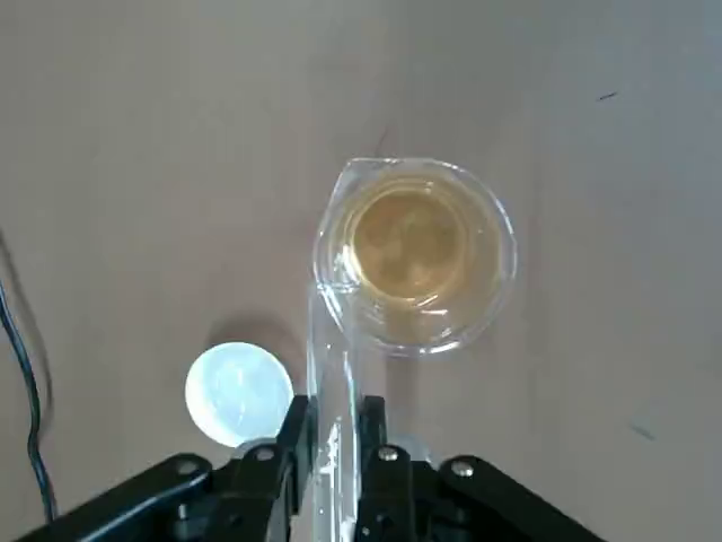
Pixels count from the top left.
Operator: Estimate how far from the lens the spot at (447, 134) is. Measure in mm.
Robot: Somewhere near 254 millimeters.
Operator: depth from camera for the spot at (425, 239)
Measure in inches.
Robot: I'd say 9.9 inches.
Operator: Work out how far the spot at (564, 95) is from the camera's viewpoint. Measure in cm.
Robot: It's 24.7 centimeters away.
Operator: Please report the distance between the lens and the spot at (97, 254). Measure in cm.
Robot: The depth is 27.9 centimeters.
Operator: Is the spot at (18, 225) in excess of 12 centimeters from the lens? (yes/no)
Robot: Yes.
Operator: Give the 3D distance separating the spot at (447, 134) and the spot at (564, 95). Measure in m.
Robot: It's about 0.069 meters.
